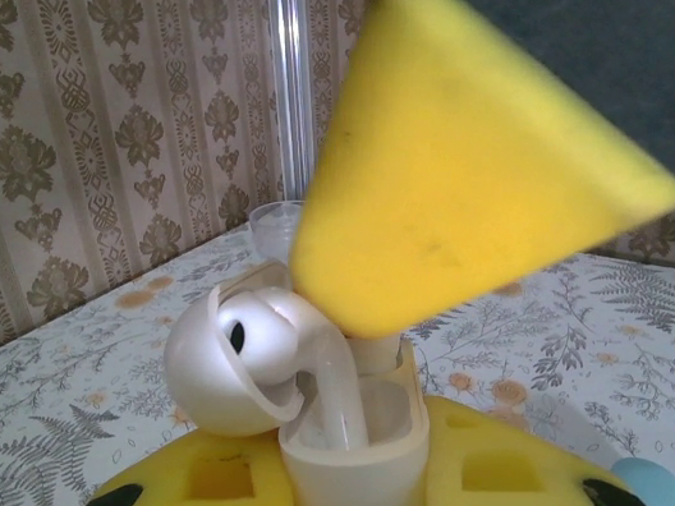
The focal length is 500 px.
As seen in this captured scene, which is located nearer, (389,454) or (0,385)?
(389,454)

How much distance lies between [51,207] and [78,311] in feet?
0.370

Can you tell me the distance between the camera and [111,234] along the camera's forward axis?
1.933 feet

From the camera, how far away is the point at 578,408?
375 mm

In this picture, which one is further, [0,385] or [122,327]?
[122,327]

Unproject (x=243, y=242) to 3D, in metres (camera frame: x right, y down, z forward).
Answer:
(-0.130, -0.015, 0.695)

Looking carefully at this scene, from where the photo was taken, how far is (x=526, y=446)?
0.070 m

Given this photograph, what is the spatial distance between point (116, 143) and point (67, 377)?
0.270m

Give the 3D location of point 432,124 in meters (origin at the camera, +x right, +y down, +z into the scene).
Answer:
(0.008, -0.011, 0.044)

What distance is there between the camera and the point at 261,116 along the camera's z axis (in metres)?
0.779

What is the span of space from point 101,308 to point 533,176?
0.576 meters

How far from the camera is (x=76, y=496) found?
32.6cm

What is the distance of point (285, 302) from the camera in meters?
0.063

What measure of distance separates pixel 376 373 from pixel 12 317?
1.806ft

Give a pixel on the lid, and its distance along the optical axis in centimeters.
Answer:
[224,372], 5.9 centimeters

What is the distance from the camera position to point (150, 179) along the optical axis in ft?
2.040

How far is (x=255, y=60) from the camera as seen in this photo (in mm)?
741

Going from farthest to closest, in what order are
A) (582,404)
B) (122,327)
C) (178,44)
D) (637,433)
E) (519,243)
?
(178,44), (122,327), (582,404), (637,433), (519,243)
